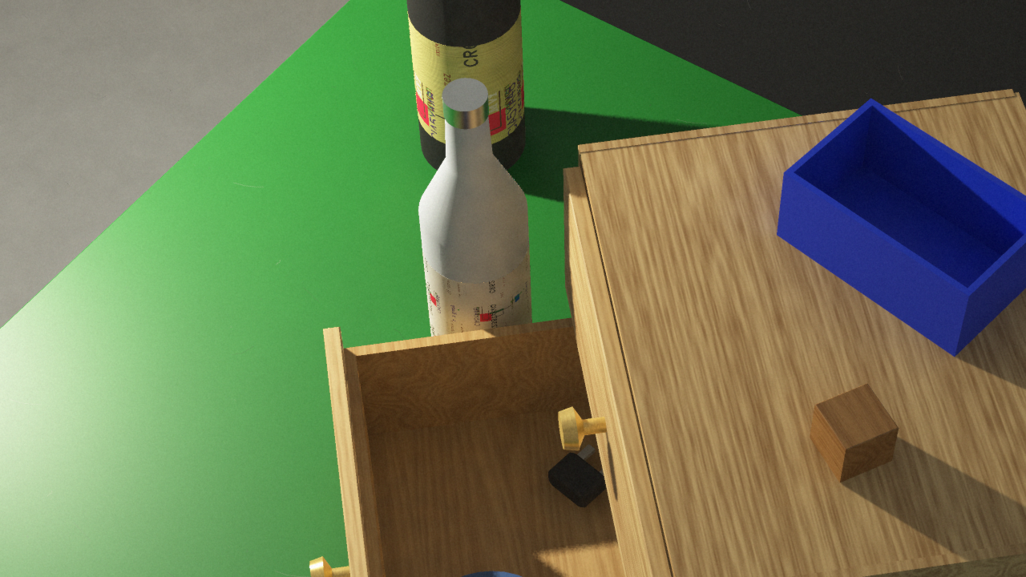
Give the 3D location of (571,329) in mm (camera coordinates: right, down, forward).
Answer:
(41, 29, 1452)

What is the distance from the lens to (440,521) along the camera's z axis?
147.2cm

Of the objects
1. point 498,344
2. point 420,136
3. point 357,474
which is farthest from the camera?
point 420,136

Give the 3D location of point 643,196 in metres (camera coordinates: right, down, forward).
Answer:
(0.083, -0.058, 1.301)

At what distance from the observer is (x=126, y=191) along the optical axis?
113.25 inches

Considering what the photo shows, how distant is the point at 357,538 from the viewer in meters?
1.32

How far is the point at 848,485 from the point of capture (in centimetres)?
116.4

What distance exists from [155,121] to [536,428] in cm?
157.4

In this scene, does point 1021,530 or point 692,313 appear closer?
point 1021,530

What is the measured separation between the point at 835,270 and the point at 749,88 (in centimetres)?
79.4

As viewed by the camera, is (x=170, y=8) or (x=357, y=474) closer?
(x=357, y=474)

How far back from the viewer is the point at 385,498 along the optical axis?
1.49 meters

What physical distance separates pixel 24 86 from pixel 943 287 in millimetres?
2088

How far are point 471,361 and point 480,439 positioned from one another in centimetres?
7.7

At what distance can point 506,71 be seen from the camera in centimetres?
160.1

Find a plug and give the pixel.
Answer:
(578, 478)

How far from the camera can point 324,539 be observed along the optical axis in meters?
1.48

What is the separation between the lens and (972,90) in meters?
1.84

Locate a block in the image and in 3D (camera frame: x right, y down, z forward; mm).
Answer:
[854, 433], at (191, 81, 1144)
